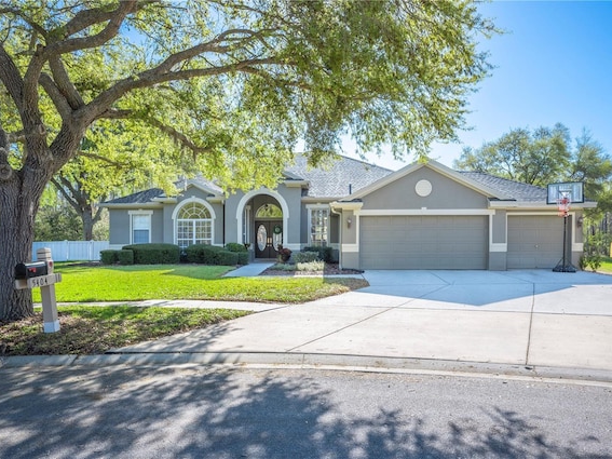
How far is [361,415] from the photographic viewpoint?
3.85 meters

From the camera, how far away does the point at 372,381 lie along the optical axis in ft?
15.5

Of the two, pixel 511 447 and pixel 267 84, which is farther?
pixel 267 84

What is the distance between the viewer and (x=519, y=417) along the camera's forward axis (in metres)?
3.76

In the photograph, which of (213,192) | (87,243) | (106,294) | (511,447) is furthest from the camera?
(87,243)

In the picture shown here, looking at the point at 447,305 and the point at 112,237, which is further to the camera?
the point at 112,237

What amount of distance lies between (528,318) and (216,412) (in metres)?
6.33

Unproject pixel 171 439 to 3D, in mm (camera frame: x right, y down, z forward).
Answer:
(-1150, 1788, 3448)

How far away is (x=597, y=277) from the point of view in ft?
44.1

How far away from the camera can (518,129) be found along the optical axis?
32.6m

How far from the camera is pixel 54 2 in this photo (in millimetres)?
8442

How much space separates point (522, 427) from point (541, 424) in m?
0.20

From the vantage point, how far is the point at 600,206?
3035 centimetres

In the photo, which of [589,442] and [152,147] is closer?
[589,442]

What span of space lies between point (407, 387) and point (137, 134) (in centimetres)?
1016

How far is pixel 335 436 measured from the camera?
11.3 ft

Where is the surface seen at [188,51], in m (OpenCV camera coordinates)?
(-2.26, -3.42, 7.75)

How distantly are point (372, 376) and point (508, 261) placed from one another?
43.4 feet

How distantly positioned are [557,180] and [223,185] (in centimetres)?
2899

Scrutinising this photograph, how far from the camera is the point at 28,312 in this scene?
7.19 meters

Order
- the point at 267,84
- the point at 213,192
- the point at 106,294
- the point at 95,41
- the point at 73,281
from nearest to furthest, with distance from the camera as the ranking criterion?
the point at 95,41 < the point at 267,84 < the point at 106,294 < the point at 73,281 < the point at 213,192

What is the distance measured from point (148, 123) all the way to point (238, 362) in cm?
594

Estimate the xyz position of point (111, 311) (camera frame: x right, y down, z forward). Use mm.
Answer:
(-3992, 1688, 8349)
